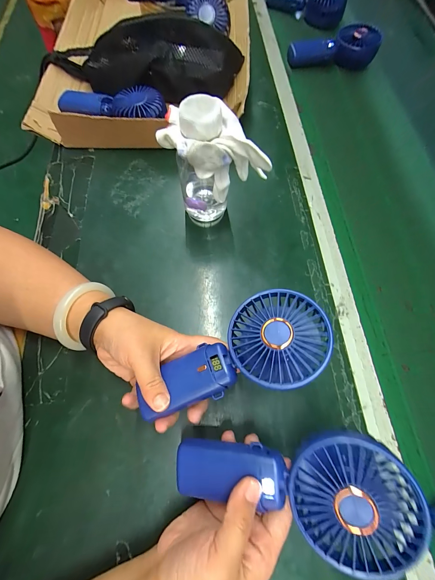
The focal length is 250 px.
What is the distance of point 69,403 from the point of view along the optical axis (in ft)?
0.927

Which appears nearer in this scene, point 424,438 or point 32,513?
point 32,513

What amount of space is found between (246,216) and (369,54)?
1.606 ft

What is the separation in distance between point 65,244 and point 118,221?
81 mm

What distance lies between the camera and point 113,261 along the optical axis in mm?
348

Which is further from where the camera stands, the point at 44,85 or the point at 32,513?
the point at 44,85

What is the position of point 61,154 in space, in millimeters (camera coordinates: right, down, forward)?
(-257, -223, 411)

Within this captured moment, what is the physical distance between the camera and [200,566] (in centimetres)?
17.1

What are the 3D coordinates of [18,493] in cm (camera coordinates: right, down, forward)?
(-20.2, 20.7, 25.3)

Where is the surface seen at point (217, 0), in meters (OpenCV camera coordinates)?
(0.000, -0.514, 0.442)

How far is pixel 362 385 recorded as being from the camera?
29.6cm

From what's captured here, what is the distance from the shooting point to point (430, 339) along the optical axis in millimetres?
327

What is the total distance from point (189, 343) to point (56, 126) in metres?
0.399

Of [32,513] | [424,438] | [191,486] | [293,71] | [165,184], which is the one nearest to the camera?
[191,486]

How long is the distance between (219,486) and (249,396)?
0.099 meters

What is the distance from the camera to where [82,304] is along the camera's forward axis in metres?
0.259

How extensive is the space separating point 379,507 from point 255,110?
1.818ft

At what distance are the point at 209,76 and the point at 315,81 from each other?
24.4 cm

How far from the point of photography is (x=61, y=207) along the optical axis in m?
0.378

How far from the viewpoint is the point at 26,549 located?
9.33 inches

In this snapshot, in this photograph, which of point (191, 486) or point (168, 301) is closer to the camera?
point (191, 486)

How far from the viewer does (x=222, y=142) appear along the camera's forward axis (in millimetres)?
253

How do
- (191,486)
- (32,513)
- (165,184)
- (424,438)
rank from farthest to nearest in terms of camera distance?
(165,184) > (424,438) > (32,513) > (191,486)
